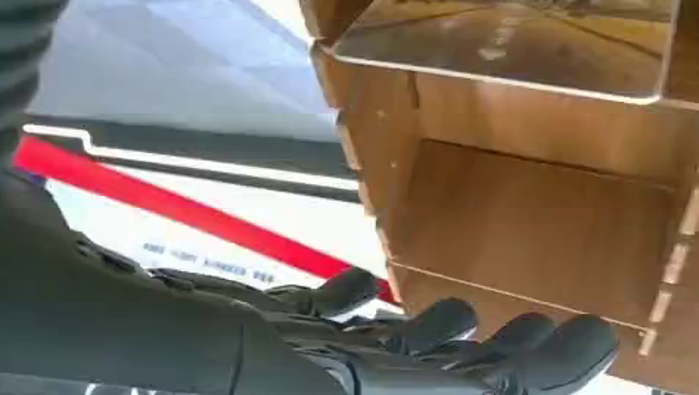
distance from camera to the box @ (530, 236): 0.255 m
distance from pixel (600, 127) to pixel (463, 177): 0.066 m
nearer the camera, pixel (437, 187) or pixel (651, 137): pixel (651, 137)
